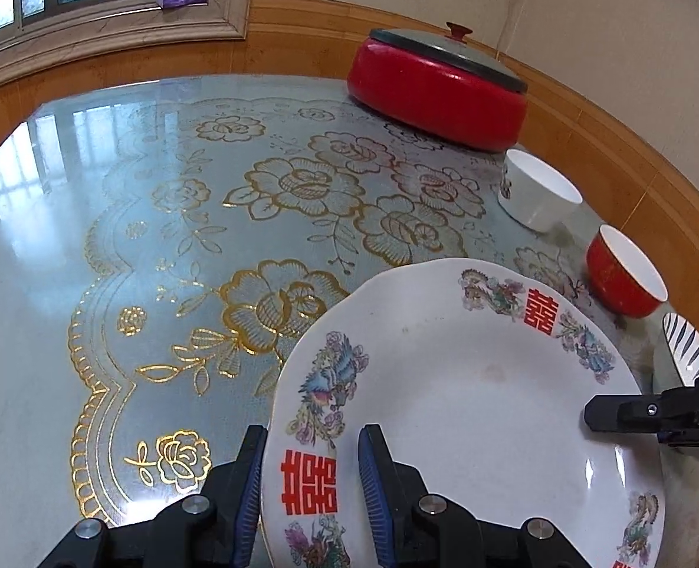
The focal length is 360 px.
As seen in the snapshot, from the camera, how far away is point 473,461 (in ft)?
0.45

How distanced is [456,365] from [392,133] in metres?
0.43

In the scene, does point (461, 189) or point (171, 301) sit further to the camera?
point (461, 189)

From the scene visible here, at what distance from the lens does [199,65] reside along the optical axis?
39.94 inches

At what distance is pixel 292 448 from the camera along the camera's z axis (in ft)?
0.33

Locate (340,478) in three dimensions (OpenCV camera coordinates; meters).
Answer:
(-0.002, 0.062, 0.104)

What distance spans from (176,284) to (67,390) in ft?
0.32

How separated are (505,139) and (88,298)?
603 mm

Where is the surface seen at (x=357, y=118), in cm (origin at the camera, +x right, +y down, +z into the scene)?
(1.6, -25.7, 52.0)

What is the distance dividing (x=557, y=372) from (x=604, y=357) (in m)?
0.03

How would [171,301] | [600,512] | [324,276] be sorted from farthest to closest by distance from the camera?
[324,276], [171,301], [600,512]

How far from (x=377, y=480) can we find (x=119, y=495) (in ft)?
0.42

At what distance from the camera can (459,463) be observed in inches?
5.34

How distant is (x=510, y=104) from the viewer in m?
0.49

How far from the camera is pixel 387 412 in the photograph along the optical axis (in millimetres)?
136

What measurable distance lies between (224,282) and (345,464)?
0.16 meters

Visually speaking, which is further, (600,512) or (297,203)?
(297,203)

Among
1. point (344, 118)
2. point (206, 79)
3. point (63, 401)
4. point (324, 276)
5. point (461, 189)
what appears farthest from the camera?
point (206, 79)

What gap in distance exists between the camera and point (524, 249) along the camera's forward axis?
36.3 cm

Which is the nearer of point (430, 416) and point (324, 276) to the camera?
point (430, 416)

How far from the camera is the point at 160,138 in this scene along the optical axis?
0.36m

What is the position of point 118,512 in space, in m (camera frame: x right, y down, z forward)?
(-0.106, 0.102, 0.116)

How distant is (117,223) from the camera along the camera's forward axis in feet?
0.81
